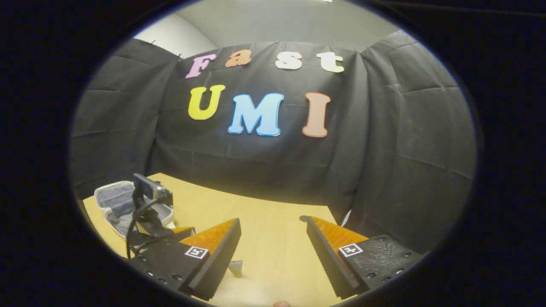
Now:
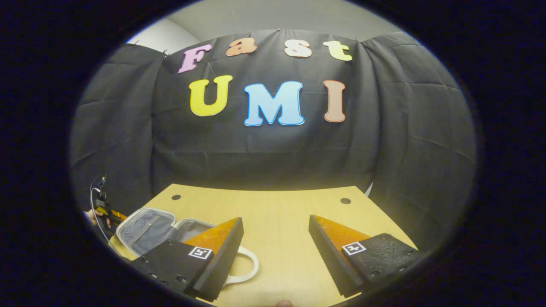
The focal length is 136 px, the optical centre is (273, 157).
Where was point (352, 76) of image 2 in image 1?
[341, 89]
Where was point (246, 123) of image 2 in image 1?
[229, 129]
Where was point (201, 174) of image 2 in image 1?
[186, 170]
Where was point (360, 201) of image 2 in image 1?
hidden
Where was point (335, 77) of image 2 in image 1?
[321, 90]
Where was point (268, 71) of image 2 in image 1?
[257, 83]
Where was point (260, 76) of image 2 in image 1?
[249, 87]
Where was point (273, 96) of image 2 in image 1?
[255, 107]
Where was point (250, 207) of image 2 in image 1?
[206, 203]
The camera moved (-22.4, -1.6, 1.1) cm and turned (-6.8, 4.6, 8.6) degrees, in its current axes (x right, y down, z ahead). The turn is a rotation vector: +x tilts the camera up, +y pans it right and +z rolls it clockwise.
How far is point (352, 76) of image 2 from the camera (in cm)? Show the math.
Match in image 1: (341, 89)
Lens distortion: too large to triangulate
Depth by eye ≈ 64.9 cm
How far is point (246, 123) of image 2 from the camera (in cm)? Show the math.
Match in image 1: (229, 129)
Lens distortion: too large to triangulate
Depth by eye ≈ 75.5 cm
